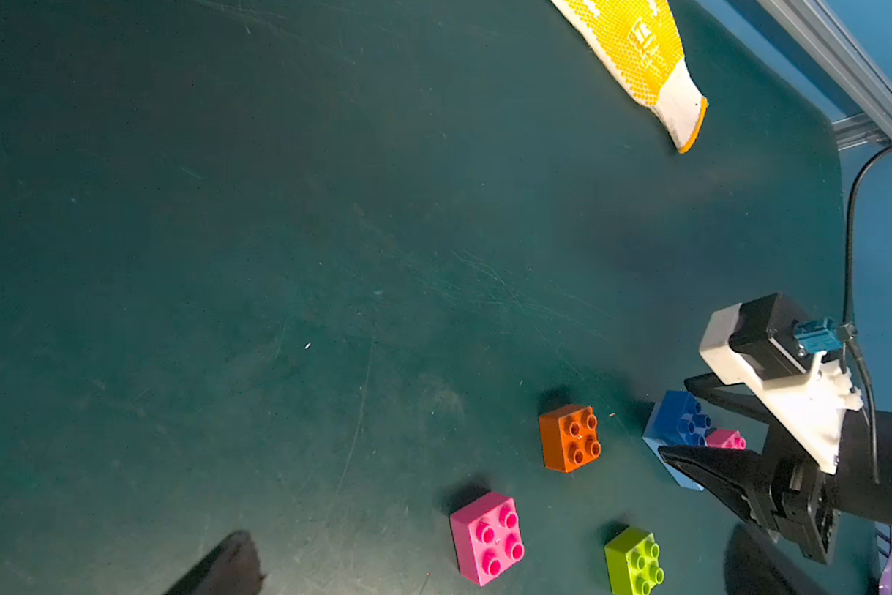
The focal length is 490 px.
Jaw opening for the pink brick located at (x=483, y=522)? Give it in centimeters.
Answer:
3.5 cm.
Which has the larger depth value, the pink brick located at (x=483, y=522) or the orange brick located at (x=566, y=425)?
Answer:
The orange brick.
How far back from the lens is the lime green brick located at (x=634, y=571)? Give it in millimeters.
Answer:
325 mm.
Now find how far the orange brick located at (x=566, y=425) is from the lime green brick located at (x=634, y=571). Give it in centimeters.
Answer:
11.4 cm.
